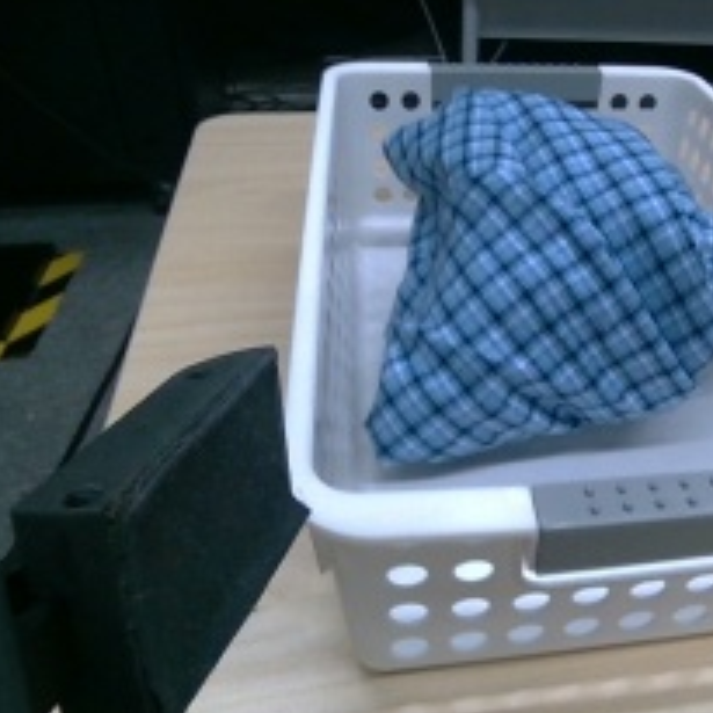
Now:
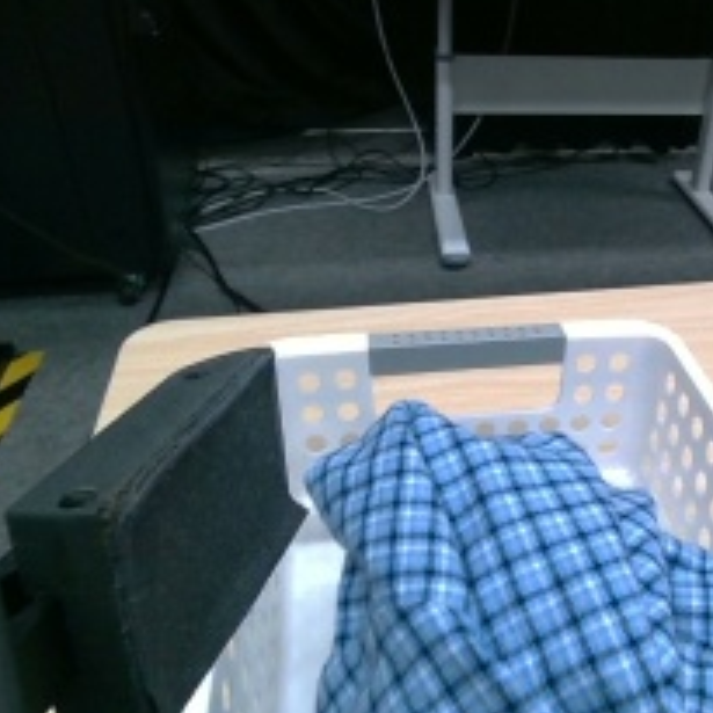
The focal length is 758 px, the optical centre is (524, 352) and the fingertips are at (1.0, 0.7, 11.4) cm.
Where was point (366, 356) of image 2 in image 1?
[429, 80]
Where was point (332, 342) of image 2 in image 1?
[396, 65]
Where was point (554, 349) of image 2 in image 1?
[591, 88]
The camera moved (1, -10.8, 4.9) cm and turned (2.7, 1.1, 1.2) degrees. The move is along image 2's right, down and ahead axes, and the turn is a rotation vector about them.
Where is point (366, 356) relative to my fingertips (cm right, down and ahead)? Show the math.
Same point in image 1: (429, 80)
Lens distortion: small
Without the rotation = (429, 80) rotated by (-2.7, -1.1, -1.2) degrees = (411, 121)
Parallax in y = 121 − 356 = -235 px
Pixels from centre = 121 − 352 = -231 px
Depth = (focal length × move down − pixels from centre × move ahead) / parallax = (758 × (-10.8) − (-231) × 4.9) / (-235) = (-8186.4 − (-1131.9)) / (-235) = -7054.5 / (-235) = 30.0 cm
Right of the camera = (x − centre x) × depth / focal length = (366 − 524) × 30.0 / 758 = -6.3 cm
Down from the camera = (y − centre y) × depth / focal length = (356 − 352) × 30.0 / 758 = 0.2 cm
Offset = (right, down, depth) − fingertips = (-6.3, 0.2, 30.0) − (1.0, 0.7, 11.4) = (-7.3, -0.5, 18.6) cm
Would closing now pinch that exact spot? no
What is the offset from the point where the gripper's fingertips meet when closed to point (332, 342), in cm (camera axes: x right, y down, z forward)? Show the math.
Same point in image 1: (396, 65)
Lens distortion: small
Without the rotation = (396, 65) rotated by (-2.7, -1.1, -1.2) degrees = (378, 107)
Parallax in y = 107 − 342 = -235 px
Pixels from centre = 107 − 352 = -245 px
Depth = (focal length × move down − pixels from centre × move ahead) / parallax = (758 × (-10.8) − (-245) × 4.9) / (-235) = (-8186.4 − (-1200.5)) / (-235) = -6985.9 / (-235) = 29.7 cm
Right of the camera = (x − centre x) × depth / focal length = (332 − 524) × 29.7 / 758 = -7.5 cm
Down from the camera = (y − centre y) × depth / focal length = (342 − 352) × 29.7 / 758 = -0.4 cm
Offset = (right, down, depth) − fingertips = (-7.5, -0.4, 29.7) − (1.0, 0.7, 11.4) = (-8.5, -1.1, 18.3) cm
Would closing now pinch that exact spot? no
